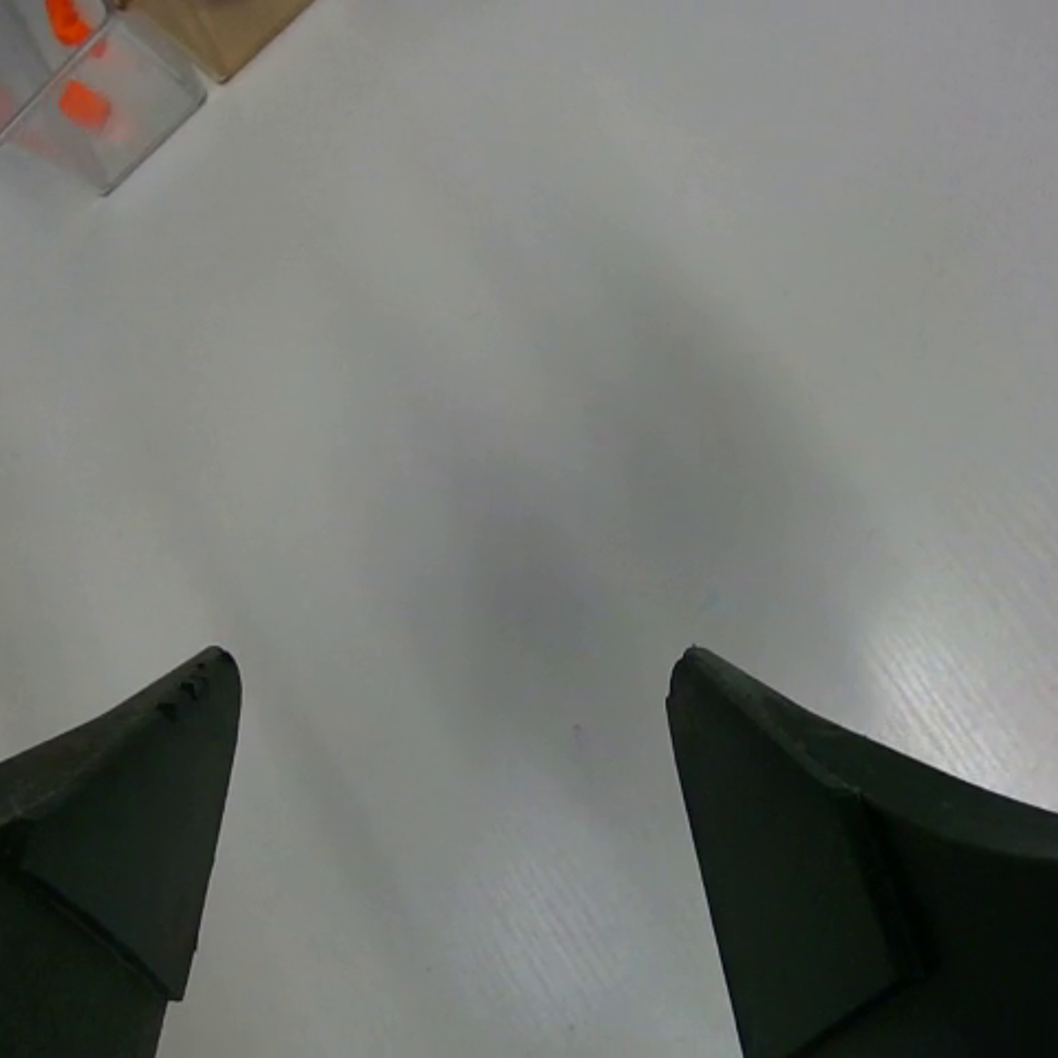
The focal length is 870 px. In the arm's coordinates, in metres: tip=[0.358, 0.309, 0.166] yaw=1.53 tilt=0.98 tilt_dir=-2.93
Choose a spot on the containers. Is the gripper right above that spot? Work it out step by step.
Containers: pixel (80, 89)
Going straight down, the gripper lands at: (628, 640)
Error right in the picture ≈ -0.211 m
Error up in the picture ≈ 0.228 m
Picture right, in the arm's axes = (cos(yaw), sin(yaw)) = (cos(1.53), sin(1.53)) = (0.041, 0.999)
Picture up, in the arm's axes = (-sin(yaw), cos(yaw)) = (-0.999, 0.041)
Move = error right * picture right + error up * picture up = -0.211 * (0.041, 0.999) + 0.228 * (-0.999, 0.041) = (-0.236, -0.201) m
Target = tip + move = (0.358, 0.309) + (-0.236, -0.201) = (0.122, 0.108) m
Distance to move = sqrt((-0.236)^2 + (-0.201)^2) = 0.310 m
Lined up (within 0.02 m)? 0.310 >= 0.02, so no
